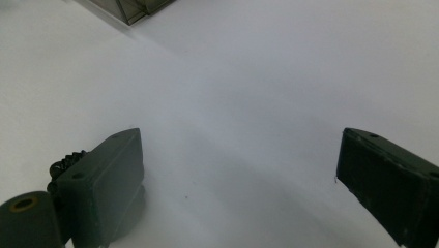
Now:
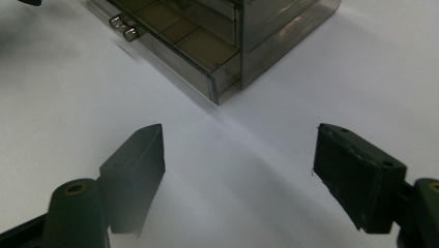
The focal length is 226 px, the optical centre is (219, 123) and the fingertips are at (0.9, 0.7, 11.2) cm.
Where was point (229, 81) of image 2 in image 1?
[139, 8]
